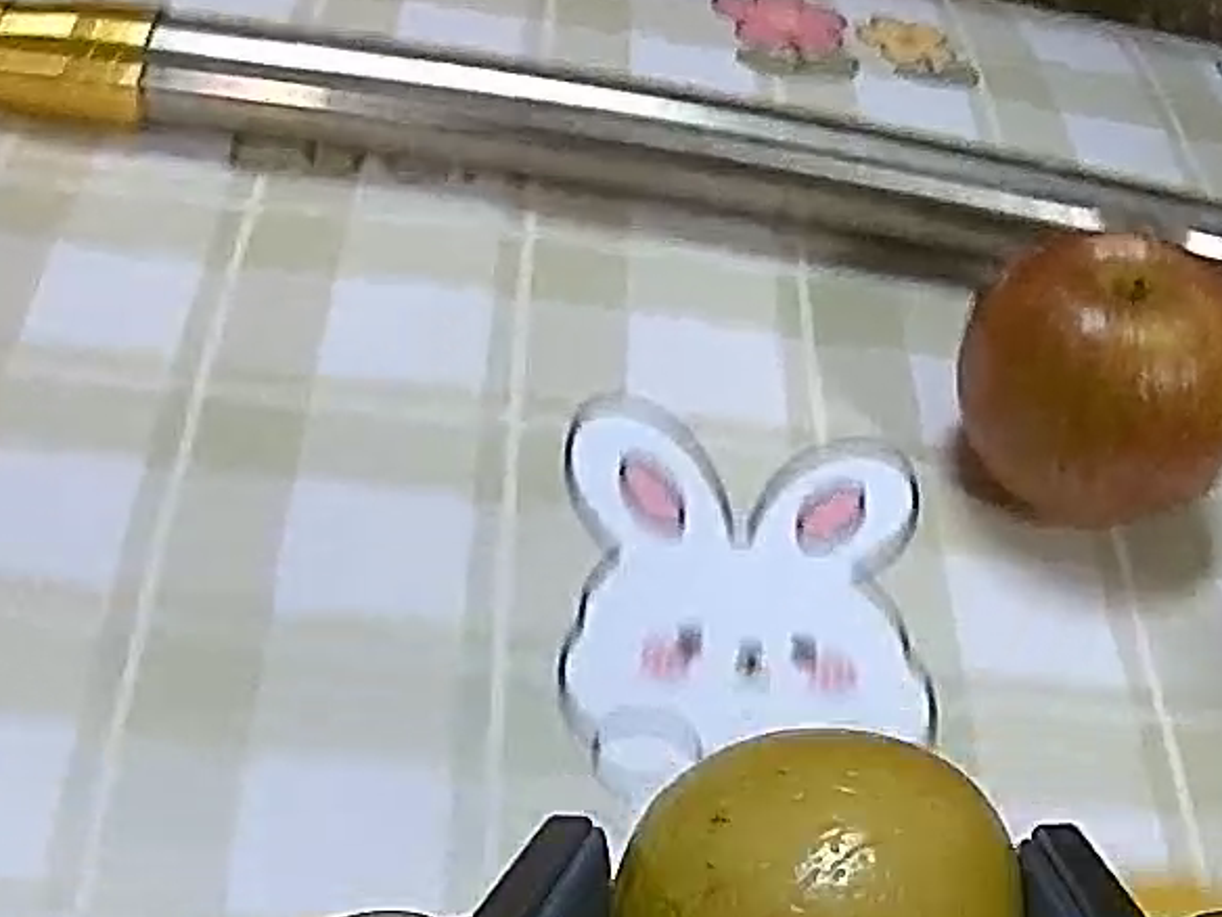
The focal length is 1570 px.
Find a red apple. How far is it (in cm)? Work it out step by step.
Pixel: (1105, 359)
Endpoints: (1112, 233), (1112, 524)
Span in the image = 524 − 233 = 291 px
True span ≈ 6.0 cm
Depth = focal length × true span ÷ span in the image = 1570 × 6.0 ÷ 291 = 32.4 cm
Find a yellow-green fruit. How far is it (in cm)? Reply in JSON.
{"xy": [815, 897], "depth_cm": 13.1}
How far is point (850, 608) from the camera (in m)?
0.308
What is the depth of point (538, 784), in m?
0.263
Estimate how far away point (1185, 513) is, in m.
0.352
